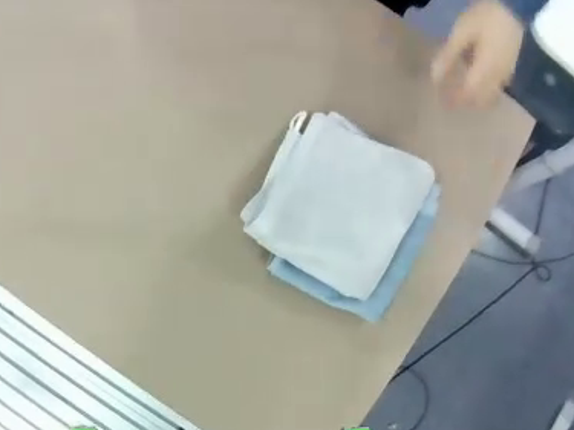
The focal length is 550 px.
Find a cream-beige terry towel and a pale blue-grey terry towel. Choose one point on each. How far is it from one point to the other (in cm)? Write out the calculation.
Cream-beige terry towel: at (343, 202), depth ~ 64.2 cm
Pale blue-grey terry towel: at (394, 273), depth ~ 62.6 cm
Difference across the image ~ 10.1 cm
Depth difference = 64.2 - 62.6 = 1.6 cm
Total distance = sqrt(difference across the image**2 + depth difference**2) = sqrt(10.1**2 + 1.6**2) = 10.2 cm
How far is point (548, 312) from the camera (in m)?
1.552
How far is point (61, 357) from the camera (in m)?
0.778
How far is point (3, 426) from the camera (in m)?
0.772
